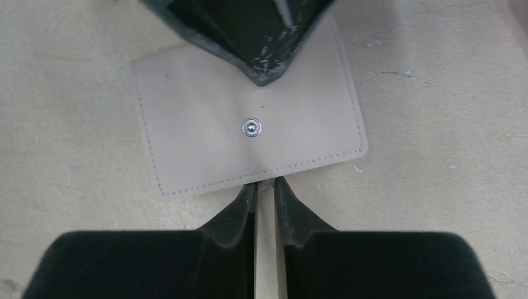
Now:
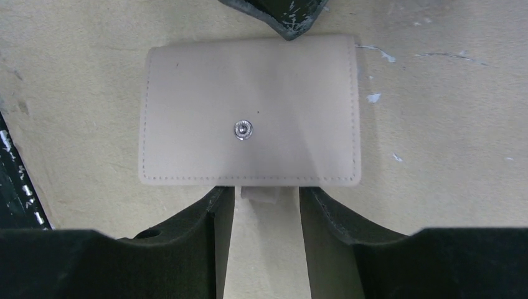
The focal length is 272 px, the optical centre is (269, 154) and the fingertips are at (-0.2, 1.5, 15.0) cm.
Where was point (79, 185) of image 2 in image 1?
[14, 211]
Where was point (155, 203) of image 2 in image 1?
[109, 226]
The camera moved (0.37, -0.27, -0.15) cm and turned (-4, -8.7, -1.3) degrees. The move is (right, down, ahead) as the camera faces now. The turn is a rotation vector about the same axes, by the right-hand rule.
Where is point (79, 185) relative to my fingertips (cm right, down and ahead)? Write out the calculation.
Match in image 1: (14, 211)
Lens distortion: small
Corrected for the turn = (14, 211) rotated by (4, 8.7, 1.3) degrees = (84, 181)
Shift in x = 84 - 79 = 5 px, too small to triangulate
Estimated depth: about 18.1 cm
Right of the camera: about -12.8 cm
Down from the camera: about 2.1 cm
Offset = (right, down, depth) - fingertips = (-12.8, 2.1, 18.1) - (-0.2, 1.5, 15.0) = (-12.6, 0.6, 3.1) cm
If I closed now, would that point be between the fingertips? no
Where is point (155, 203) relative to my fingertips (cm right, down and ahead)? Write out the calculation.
Match in image 1: (109, 226)
Lens distortion: small
Corrected for the turn = (109, 226) rotated by (4, 8.7, 1.3) degrees = (161, 199)
Shift in x = 161 - 155 = 6 px, too small to triangulate
Estimated depth: about 17.7 cm
Right of the camera = (x - centre x) * depth / focal length = (155 - 269) * 17.7 / 272 = -7.4 cm
Down from the camera = (y - centre y) * depth / focal length = (203 - 154) * 17.7 / 272 = 3.2 cm
Offset = (right, down, depth) - fingertips = (-7.4, 3.2, 17.7) - (-0.2, 1.5, 15.0) = (-7.2, 1.7, 2.7) cm
If I closed now, would that point be between the fingertips? no
